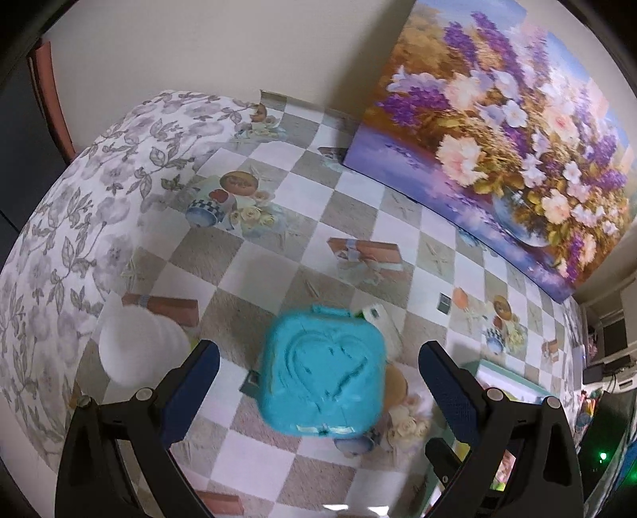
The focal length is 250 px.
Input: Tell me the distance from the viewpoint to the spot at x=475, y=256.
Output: 0.332 metres
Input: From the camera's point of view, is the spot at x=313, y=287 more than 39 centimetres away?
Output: No
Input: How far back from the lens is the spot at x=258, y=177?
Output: 0.301 metres
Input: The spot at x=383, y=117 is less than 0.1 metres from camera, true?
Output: No
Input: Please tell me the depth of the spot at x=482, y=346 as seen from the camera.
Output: 0.272 metres
